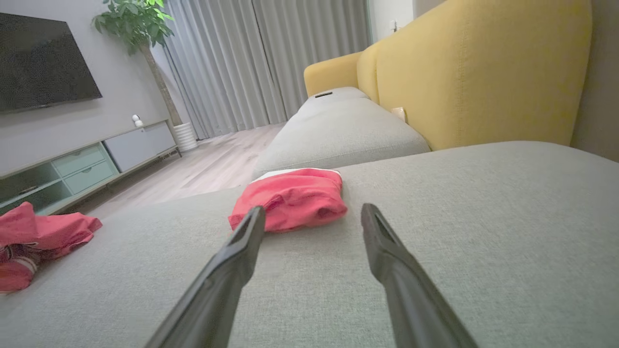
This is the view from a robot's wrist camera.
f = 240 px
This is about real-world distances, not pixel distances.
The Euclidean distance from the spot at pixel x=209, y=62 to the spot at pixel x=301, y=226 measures 4.19 meters.
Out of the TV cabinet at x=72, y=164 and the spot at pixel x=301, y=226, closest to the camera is the spot at pixel x=301, y=226.
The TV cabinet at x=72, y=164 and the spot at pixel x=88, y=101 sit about 0.93 meters from each other.
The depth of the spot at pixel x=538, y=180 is 0.30 meters.
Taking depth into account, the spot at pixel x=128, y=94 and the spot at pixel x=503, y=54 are 3.63 meters apart.
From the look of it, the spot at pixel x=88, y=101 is 2.34 meters from the camera.
